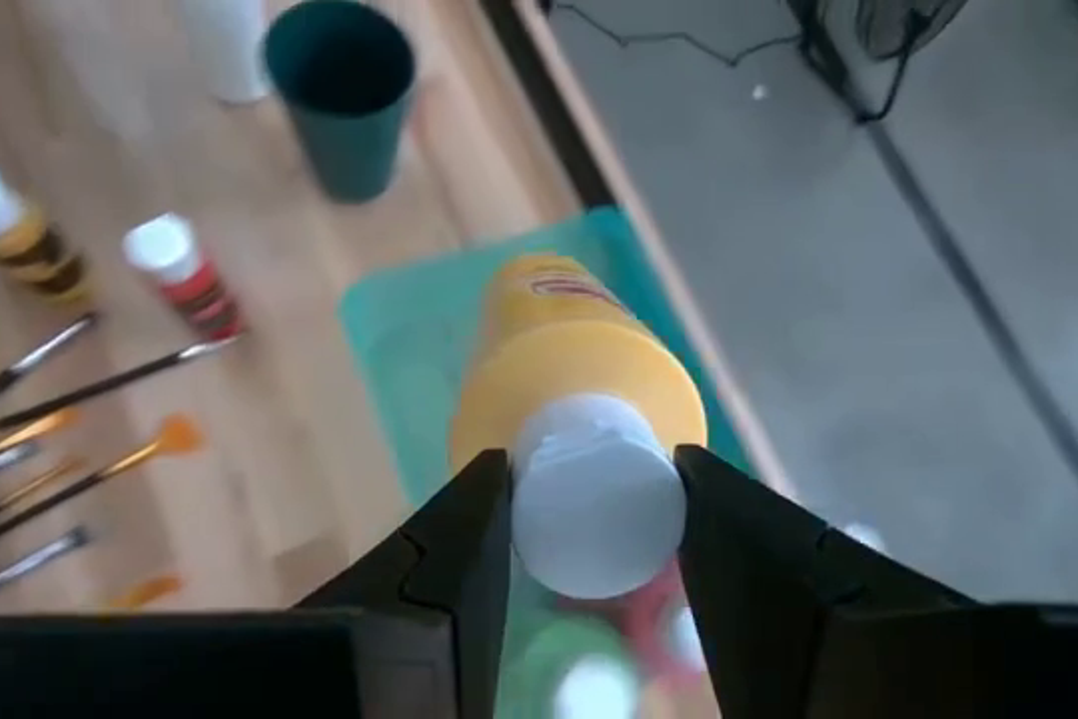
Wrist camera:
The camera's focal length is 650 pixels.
Width-wise, the red bottle @ (162, 252) comes in at 2.9 cm.
